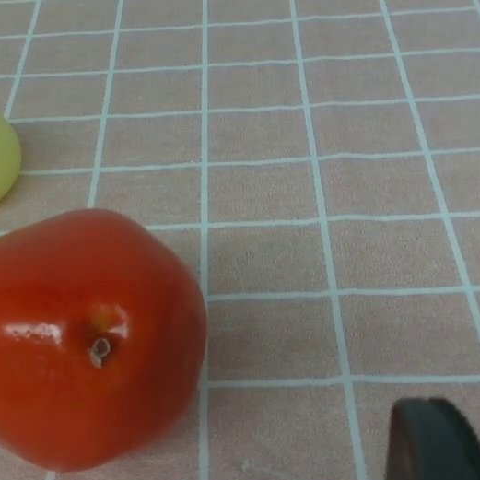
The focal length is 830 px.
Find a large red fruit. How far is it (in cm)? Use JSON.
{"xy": [74, 336], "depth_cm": 21.7}
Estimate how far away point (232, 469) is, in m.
0.265
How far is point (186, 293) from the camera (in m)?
0.244
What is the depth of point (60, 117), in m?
0.406
